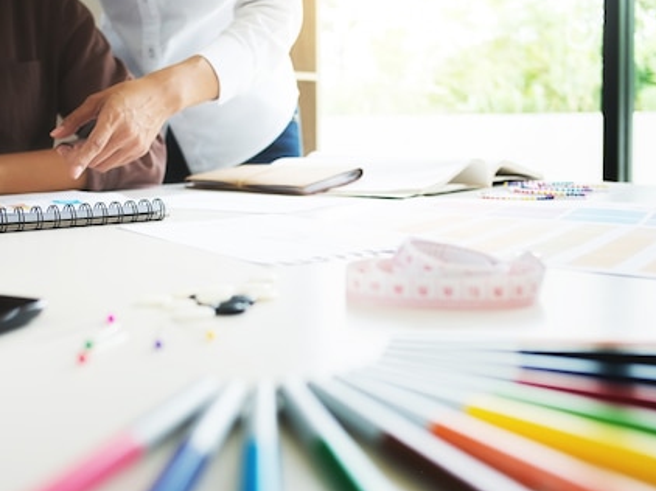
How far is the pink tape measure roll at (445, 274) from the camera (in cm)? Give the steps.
Edge pixels: (346, 271), (542, 280)
True size ≈ 10.9 cm
Apparent size = √((542 − 346)² + (280 − 271)²) = 196 px
Focal length ≈ 830 px
Distance from the camera = focal length × true size / apparent size = 830 × 10.9 / 196 = 46.2 cm
